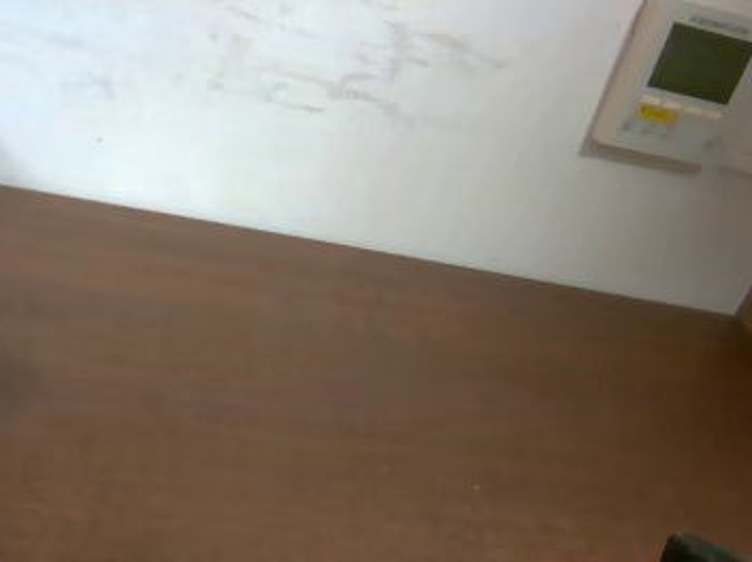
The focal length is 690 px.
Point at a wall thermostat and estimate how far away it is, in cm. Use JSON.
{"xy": [693, 111], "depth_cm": 62.0}
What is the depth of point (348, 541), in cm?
33.1
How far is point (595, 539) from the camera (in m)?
0.373
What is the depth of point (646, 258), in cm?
69.4
